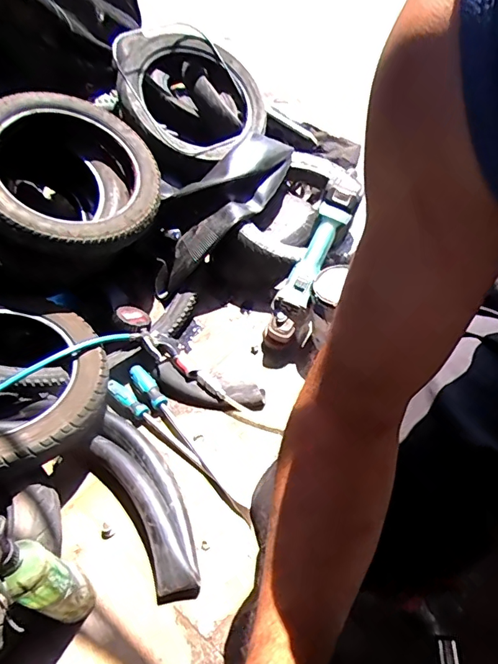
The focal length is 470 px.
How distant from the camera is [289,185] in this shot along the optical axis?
124.2 centimetres

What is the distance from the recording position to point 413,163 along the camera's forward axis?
23.7 cm

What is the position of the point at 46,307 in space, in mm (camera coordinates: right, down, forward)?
(-399, -48, 933)

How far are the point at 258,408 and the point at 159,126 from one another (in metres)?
0.665

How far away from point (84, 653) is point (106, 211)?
2.376 feet

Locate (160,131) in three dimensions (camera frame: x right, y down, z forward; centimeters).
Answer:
(-19.4, -44.0, 103.7)

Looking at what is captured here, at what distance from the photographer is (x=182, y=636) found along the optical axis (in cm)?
62.9

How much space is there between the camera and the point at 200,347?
3.110 feet

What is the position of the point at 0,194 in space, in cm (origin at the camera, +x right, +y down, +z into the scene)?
(-41.3, -22.9, 78.7)

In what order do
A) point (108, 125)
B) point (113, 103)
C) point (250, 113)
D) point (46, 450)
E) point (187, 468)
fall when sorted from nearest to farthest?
point (46, 450) → point (187, 468) → point (108, 125) → point (250, 113) → point (113, 103)

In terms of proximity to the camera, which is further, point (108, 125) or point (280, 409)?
point (108, 125)

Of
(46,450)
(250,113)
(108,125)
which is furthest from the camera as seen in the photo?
(250,113)

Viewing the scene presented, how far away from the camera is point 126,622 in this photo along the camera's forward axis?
0.646 meters

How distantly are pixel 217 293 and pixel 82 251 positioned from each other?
290 mm

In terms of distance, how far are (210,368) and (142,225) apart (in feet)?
1.006

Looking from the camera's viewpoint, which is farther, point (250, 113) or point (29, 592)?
point (250, 113)

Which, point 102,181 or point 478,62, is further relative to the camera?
point 102,181

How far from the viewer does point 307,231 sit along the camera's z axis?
1.066 metres

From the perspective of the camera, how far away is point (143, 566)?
0.690 meters

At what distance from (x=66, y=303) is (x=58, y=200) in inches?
13.54

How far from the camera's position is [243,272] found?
1.009 meters

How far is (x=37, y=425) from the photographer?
701 mm

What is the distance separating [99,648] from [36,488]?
231mm
